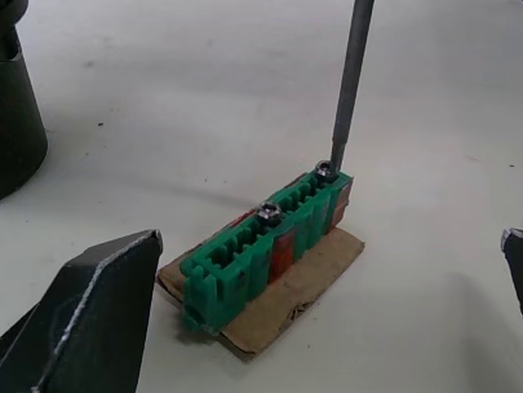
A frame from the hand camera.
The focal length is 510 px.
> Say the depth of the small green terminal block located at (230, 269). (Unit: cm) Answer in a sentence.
The z-distance from the camera to the small green terminal block located at (230, 269) is 9.6cm.
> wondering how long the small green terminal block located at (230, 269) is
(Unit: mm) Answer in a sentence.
In the real world, the longest dimension of the small green terminal block located at (230, 269) is about 45mm.
